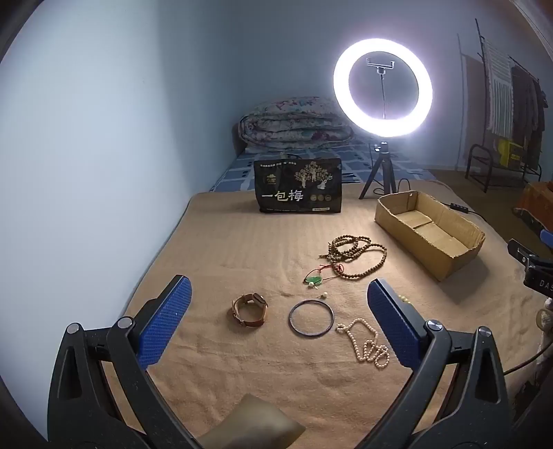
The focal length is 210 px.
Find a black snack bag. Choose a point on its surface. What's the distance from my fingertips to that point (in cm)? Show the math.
Where the fingertips would meet: at (277, 273), depth ≈ 13.1 cm
Black snack bag: at (287, 184), depth ≈ 57.0 cm
Forward = object depth - fingertip depth = 57.0 - 13.1 = 43.9 cm
Right of the fingertips ≈ 2.6 cm
Down from the fingertips ≈ -12.5 cm
Straight-line distance = √(forward² + right² + down²) = √(43.9² + 2.6² + (-12.5)²) = 45.7 cm
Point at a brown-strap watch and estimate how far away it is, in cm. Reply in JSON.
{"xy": [258, 299], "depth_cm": 33.0}
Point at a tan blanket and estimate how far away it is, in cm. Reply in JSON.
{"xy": [233, 250], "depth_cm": 47.3}
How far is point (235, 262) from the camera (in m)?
0.437
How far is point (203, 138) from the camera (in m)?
0.799
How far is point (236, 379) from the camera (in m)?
0.227
